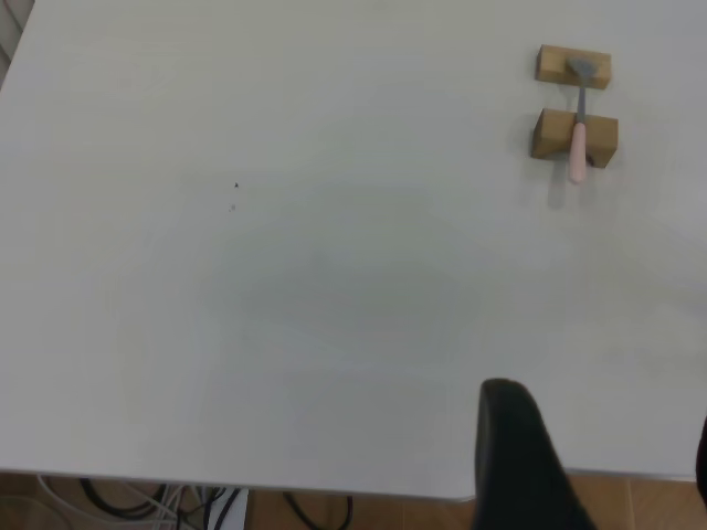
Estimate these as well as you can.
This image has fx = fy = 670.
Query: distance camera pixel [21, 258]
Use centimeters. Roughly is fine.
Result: Roughly 51 centimeters from the viewpoint.
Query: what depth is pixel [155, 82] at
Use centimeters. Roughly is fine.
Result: It's roughly 59 centimeters from the lens.
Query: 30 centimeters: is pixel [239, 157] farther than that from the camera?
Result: yes
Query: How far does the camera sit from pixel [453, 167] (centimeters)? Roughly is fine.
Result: Around 56 centimeters.
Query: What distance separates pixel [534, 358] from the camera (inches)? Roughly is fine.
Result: I'd say 19 inches.
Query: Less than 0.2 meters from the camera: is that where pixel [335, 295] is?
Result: no
